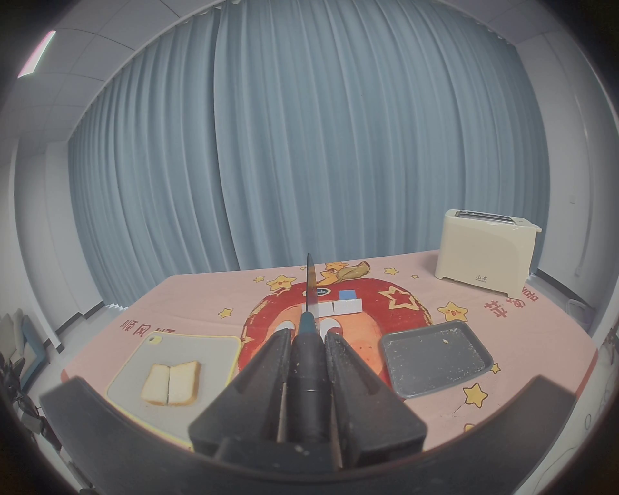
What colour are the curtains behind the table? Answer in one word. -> Blue
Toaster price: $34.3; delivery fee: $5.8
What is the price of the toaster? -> The toaster's price is $34.3.
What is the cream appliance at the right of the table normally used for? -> Toasting slices of bread
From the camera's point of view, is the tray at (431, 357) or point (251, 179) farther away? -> point (251, 179)
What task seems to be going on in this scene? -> A gripper holding a knife seems to be cutting or preparing bread on a table.
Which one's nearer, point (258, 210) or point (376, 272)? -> point (376, 272)
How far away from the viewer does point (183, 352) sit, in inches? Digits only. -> 9.2
